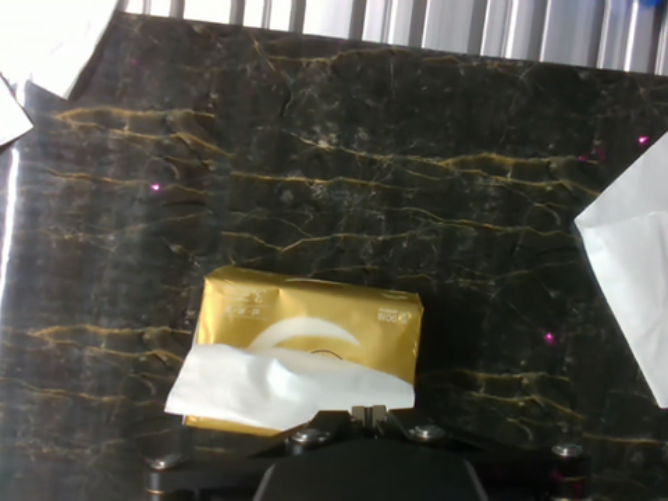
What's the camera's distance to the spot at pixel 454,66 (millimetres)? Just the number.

417

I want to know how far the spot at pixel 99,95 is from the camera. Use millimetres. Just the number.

435

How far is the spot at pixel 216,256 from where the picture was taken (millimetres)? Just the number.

434

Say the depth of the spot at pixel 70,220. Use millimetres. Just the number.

441

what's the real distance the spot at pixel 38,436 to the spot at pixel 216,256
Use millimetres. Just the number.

173

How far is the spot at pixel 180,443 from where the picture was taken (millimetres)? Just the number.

441

